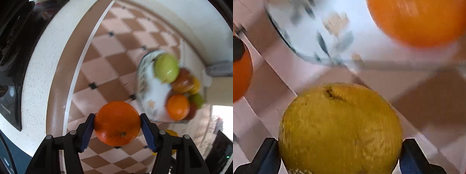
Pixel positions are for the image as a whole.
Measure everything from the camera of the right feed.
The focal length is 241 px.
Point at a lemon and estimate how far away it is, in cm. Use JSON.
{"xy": [339, 141], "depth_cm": 8.3}
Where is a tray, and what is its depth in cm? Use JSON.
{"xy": [301, 4], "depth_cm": 18.9}
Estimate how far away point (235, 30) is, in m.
0.25
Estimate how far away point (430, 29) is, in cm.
10.8
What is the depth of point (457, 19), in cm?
10.3
